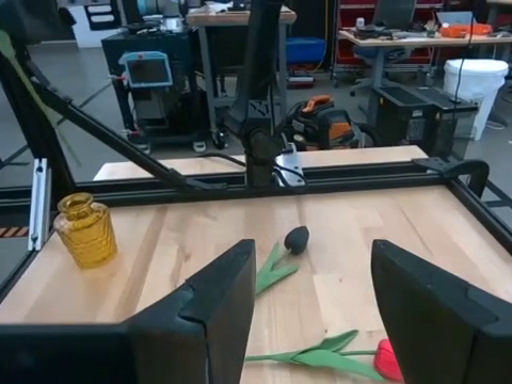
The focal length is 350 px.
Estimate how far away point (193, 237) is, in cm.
56.5
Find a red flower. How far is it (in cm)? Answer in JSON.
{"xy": [385, 364], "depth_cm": 35.2}
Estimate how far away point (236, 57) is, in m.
2.724
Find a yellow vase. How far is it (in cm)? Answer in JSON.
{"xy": [82, 223], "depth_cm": 48.0}
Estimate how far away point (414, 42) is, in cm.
281.8
